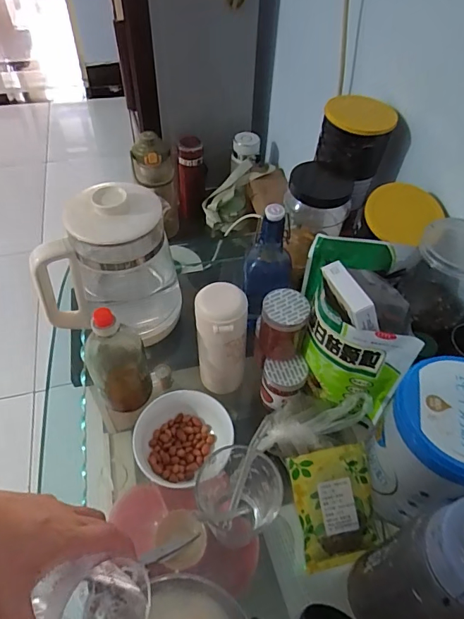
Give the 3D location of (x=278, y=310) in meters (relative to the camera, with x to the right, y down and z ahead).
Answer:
(0.058, 0.001, 0.534)

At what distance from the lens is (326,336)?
0.507m

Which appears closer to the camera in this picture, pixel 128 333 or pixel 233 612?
pixel 233 612

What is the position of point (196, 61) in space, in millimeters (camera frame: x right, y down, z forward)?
(-85, -595, 1035)

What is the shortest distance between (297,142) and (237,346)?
2.730ft

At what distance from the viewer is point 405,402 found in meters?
0.441

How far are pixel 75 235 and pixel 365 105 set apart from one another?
0.456 metres

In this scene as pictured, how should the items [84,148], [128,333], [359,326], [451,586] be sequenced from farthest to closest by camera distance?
[84,148]
[128,333]
[359,326]
[451,586]

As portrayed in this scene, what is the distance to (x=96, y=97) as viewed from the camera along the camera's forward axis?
2370mm

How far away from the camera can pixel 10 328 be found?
1541mm

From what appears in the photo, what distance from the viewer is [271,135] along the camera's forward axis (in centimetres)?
117.5

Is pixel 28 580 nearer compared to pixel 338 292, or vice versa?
pixel 28 580

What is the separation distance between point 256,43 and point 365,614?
3.638 ft

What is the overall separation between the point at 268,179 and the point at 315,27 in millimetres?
355

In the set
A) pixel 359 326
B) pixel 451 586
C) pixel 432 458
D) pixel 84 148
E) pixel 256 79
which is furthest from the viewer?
pixel 84 148

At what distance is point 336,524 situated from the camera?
0.498 m

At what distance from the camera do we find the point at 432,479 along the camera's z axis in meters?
0.449

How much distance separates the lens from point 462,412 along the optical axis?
1.370ft

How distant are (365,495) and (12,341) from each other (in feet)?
4.572

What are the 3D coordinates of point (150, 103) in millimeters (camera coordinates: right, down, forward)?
(-209, -529, 1109)

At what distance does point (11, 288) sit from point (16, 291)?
2.1cm

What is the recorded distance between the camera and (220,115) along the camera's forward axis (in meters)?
1.128

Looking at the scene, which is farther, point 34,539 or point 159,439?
point 159,439
